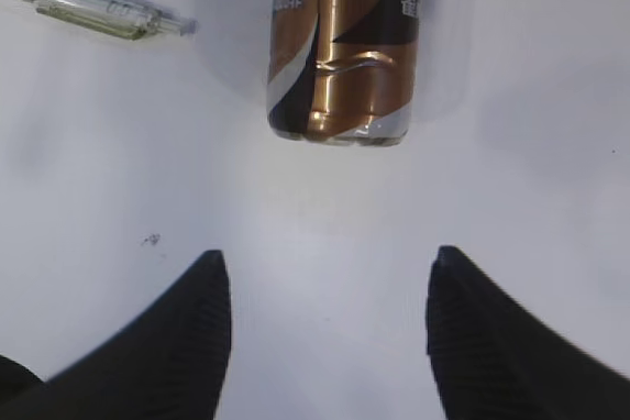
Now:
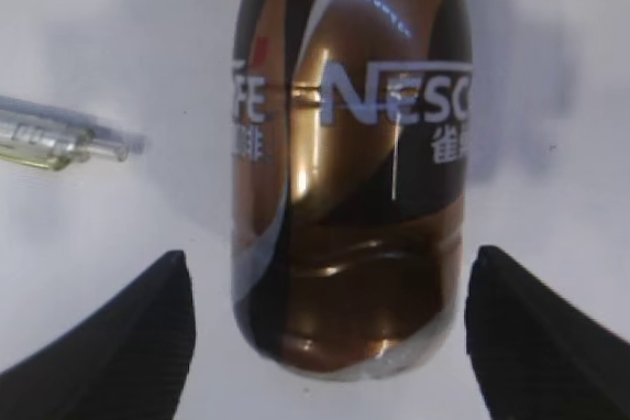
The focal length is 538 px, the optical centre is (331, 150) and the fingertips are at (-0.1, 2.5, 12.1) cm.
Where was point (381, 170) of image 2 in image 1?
[373, 11]
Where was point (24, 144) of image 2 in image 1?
[115, 16]
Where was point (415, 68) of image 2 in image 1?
out of view
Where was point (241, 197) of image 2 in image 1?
[282, 36]
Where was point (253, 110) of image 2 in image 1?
out of view
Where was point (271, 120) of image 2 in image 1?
out of view
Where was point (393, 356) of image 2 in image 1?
[375, 127]
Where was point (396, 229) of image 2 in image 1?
[381, 48]
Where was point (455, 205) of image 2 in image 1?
[412, 46]
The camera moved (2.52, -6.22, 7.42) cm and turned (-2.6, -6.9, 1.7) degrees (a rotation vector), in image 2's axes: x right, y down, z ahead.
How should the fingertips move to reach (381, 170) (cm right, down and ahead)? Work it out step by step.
Same point in image 1: (373, 11)
Lens distortion: small
Without the rotation = (373, 11) rotated by (2.6, 6.9, -1.7) degrees = (435, -20)
Disparity in y = -20 - 170 = -190 px
Pixels from centre = -20 - 150 = -170 px
Depth = (focal length × move down - pixels from centre × move ahead) / disparity = (538 × (-6.22) - (-170) × 7.42) / (-190) = (-3346.36 - (-1261.4)) / (-190) = -2084.96 / (-190) = 11.0 cm
Right of the camera = (x - centre x) × depth / focal length = (381 - 331) × 11.0 / 538 = 1.0 cm
Down from the camera = (y - centre y) × depth / focal length = (170 - 150) × 11.0 / 538 = 0.4 cm
From the fingertips = (right, down, depth) - fingertips = (1.0, 0.4, 11.0) - (-0.1, 2.5, 12.1) = (1.1, -2.1, -1.1) cm
Between the fingers? no
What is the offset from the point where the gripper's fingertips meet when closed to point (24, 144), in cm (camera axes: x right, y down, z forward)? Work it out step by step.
Same point in image 1: (115, 16)
Lens distortion: small
Without the rotation = (115, 16) rotated by (2.6, 6.9, -1.7) degrees = (181, 1)
Disparity in x = 181 - 24 = 157 px
Pixels from centre = 181 - 331 = -150 px
Depth = (focal length × move right - pixels from centre × move ahead) / disparity = (538 × 2.52 - (-150) × 7.42) / 157 = (1355.76 - (-1113)) / 157 = 2468.76 / 157 = 15.7 cm
Right of the camera = (x - centre x) × depth / focal length = (24 - 331) × 15.7 / 538 = -9.0 cm
Down from the camera = (y - centre y) × depth / focal length = (144 - 150) × 15.7 / 538 = -0.2 cm
From the fingertips = (right, down, depth) - fingertips = (-9.0, -0.2, 15.7) - (-0.1, 2.5, 12.1) = (-8.9, -2.7, 3.6) cm
Between the fingers? no
